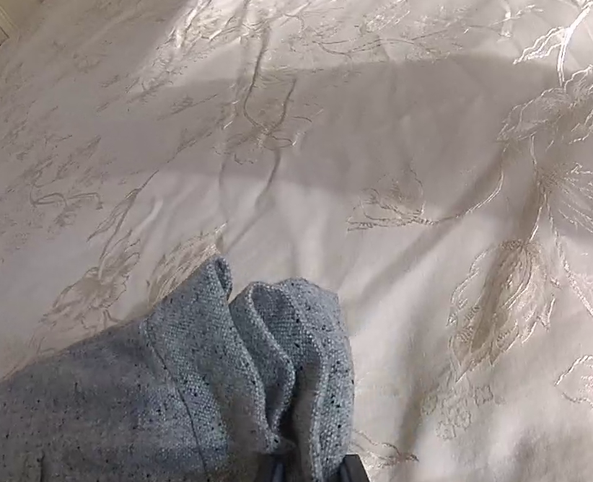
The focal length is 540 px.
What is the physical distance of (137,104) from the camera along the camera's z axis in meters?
0.56

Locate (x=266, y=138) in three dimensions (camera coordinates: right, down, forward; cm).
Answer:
(-2.1, -7.4, 38.3)

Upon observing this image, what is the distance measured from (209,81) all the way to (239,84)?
0.05m

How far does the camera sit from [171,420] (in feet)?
0.51

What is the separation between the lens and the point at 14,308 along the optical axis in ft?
1.31

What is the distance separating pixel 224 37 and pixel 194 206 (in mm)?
309

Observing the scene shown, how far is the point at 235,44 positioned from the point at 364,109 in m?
0.26

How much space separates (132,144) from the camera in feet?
1.62

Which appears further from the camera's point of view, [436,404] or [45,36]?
[45,36]

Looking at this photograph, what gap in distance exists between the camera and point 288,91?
0.42 metres

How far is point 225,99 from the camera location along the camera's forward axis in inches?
18.27

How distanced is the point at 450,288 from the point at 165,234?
20.1 cm

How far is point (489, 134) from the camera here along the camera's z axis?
0.958 feet

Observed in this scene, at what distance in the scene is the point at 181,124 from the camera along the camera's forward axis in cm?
46.8

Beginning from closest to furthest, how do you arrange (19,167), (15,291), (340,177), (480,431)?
(480,431) < (340,177) < (15,291) < (19,167)

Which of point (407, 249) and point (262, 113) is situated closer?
point (407, 249)

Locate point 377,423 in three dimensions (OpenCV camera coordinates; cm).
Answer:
(3.3, 7.4, 21.0)

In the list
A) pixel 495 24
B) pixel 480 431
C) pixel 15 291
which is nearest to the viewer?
pixel 480 431

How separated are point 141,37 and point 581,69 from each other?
649mm

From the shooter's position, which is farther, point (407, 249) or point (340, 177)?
point (340, 177)

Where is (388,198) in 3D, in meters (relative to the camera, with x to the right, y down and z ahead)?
(0.050, -0.024, 0.292)

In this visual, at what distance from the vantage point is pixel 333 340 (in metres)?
0.16

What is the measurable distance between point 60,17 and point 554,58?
1148 mm
